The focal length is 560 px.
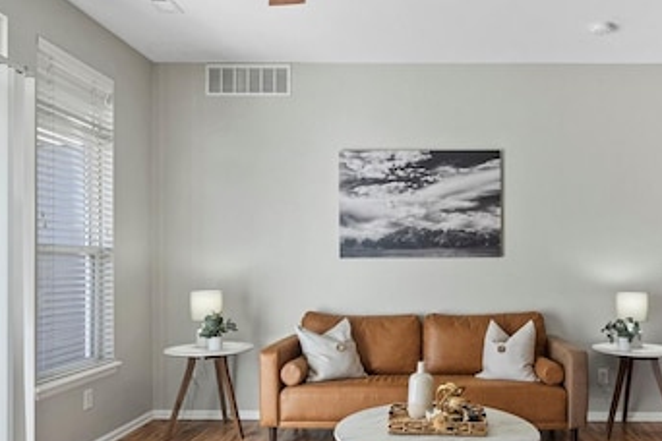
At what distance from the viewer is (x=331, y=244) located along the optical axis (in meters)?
4.47

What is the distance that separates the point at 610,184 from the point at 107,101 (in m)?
3.73

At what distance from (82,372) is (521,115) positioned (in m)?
3.57

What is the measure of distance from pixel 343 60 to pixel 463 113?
102 centimetres

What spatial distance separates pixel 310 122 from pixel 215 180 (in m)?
0.88

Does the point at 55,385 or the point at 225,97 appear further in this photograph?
the point at 225,97

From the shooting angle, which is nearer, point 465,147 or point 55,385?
point 55,385

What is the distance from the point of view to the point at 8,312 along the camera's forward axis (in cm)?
306

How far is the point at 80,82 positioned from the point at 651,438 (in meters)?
4.50

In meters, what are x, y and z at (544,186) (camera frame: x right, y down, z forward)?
(1.70, -0.27, 4.23)

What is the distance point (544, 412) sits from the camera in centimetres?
337

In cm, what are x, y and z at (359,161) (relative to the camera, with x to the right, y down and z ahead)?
(25, -46, 446)

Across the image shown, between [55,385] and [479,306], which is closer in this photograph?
[55,385]

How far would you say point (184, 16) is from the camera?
3.87 meters

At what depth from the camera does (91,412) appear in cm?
383

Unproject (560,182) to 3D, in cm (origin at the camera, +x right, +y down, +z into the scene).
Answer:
(182, -30, 421)

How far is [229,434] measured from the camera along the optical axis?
13.5 ft

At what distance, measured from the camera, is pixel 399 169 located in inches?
173

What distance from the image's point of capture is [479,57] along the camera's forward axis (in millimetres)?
4215

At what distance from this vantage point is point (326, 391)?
11.9ft

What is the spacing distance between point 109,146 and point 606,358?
3966 mm
